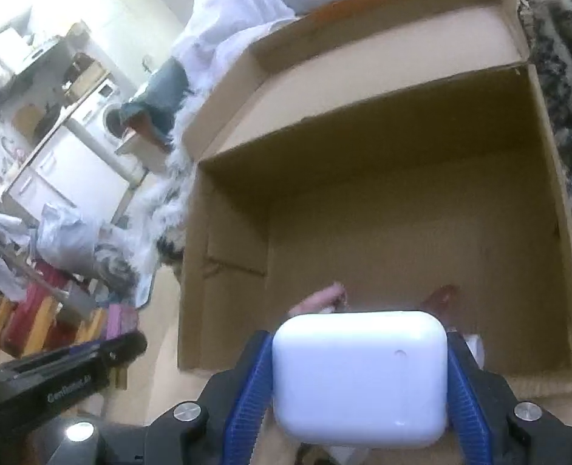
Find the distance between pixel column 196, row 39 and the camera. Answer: Approx. 0.629 m
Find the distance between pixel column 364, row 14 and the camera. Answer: Approx. 0.340 m
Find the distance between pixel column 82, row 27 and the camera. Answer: Approx. 2.513 m
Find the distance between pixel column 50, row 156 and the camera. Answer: Approx. 2.309 m
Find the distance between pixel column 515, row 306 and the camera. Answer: Approx. 0.223 m
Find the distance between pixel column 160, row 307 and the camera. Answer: Approx. 1.493 m
